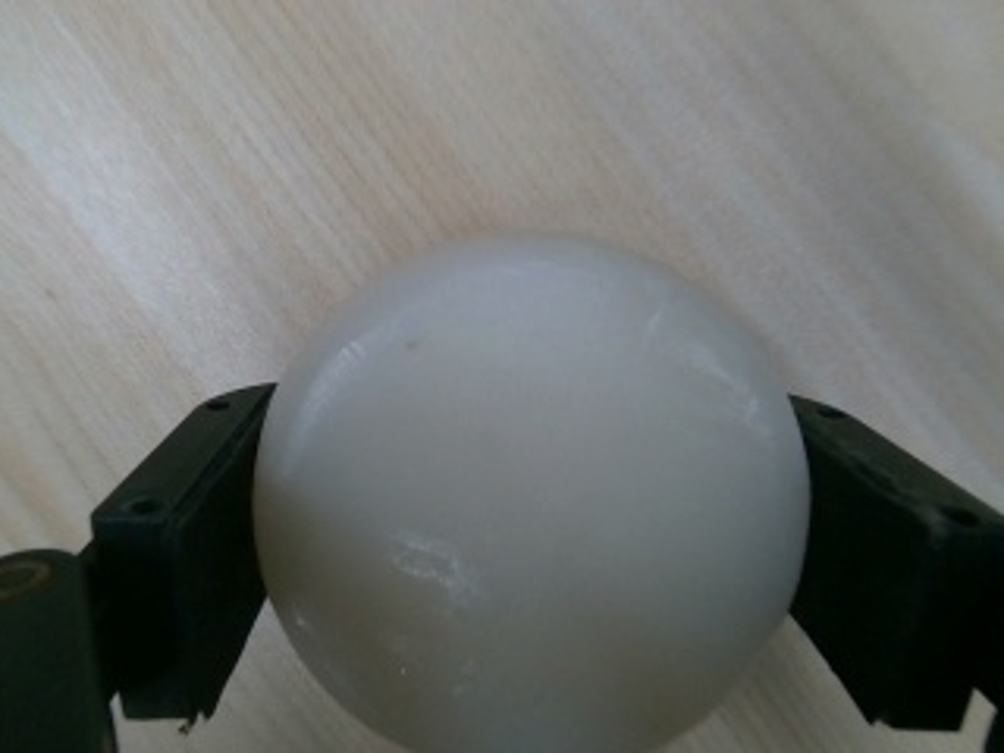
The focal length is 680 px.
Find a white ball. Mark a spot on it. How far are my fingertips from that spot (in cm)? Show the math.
Where the fingertips would meet: pixel (498, 416), depth ≈ 11.2 cm
White ball: pixel (534, 497), depth ≈ 7.1 cm
Ahead = object depth - fingertip depth = 7.1 - 11.2 = -4.1 cm
Right of the fingertips ≈ 0.1 cm
Down from the fingertips ≈ 0.6 cm
Distance = sqrt(ahead^2 + right^2 + down^2) = sqrt((-4.1)^2 + 0.1^2 + 0.6^2) = 4.1 cm
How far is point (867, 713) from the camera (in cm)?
7.2
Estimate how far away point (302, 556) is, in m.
0.076
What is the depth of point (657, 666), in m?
0.073
